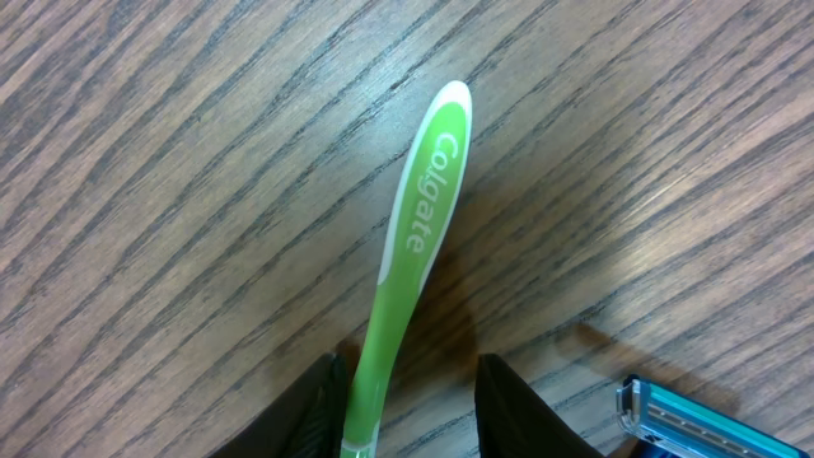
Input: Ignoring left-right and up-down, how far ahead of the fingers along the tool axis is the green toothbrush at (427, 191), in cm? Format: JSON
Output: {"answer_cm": 2.0}
